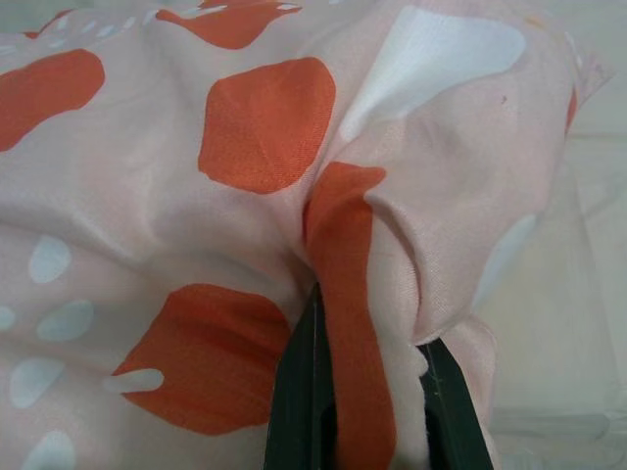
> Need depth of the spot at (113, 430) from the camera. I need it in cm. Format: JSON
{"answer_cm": 9.1}
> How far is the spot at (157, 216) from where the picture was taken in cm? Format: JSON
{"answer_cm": 9.0}
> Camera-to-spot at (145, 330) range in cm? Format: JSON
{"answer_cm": 10.3}
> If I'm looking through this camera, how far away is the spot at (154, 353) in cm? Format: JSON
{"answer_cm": 10.0}
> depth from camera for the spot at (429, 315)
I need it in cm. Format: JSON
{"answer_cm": 6.7}
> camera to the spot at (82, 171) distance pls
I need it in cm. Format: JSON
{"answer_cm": 8.9}
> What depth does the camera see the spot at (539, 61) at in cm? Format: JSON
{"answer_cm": 10.2}
